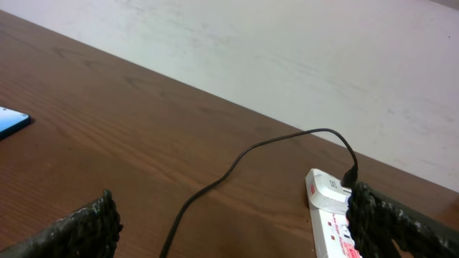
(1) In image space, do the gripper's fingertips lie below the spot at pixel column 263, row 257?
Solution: no
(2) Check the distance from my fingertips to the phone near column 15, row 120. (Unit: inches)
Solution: 14
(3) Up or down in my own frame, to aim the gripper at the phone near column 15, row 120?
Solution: down
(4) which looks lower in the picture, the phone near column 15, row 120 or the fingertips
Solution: the fingertips
